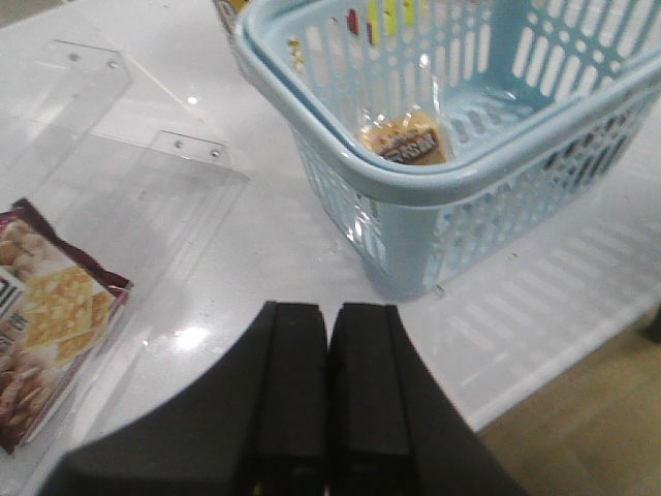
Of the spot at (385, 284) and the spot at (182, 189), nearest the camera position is the spot at (385, 284).
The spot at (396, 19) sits 446 mm from the camera.
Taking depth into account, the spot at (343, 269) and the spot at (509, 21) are 299 mm apart.
